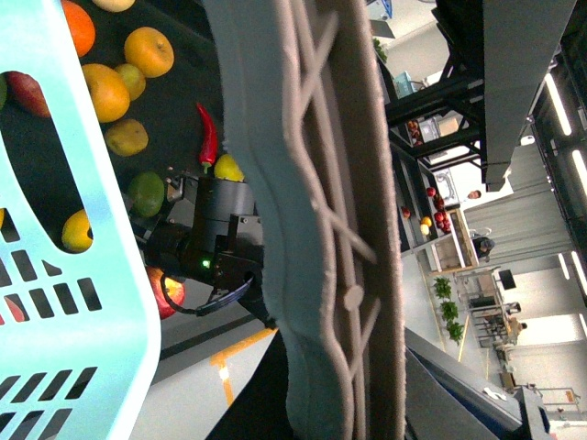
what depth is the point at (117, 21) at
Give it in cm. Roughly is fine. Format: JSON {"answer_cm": 64}
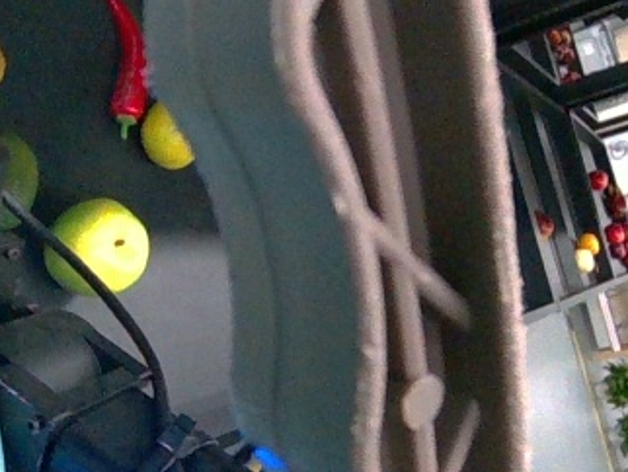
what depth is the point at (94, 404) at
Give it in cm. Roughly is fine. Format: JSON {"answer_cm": 29}
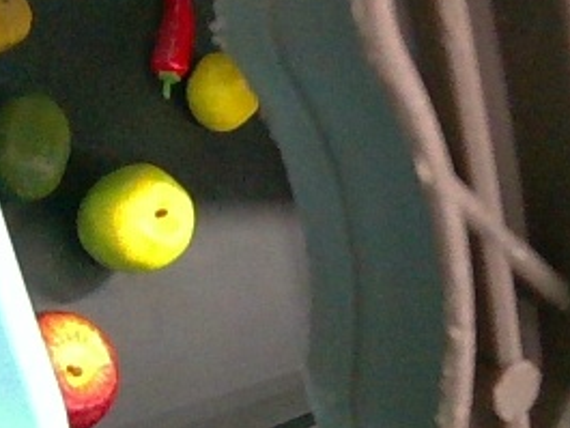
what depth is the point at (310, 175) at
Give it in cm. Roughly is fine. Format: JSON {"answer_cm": 7}
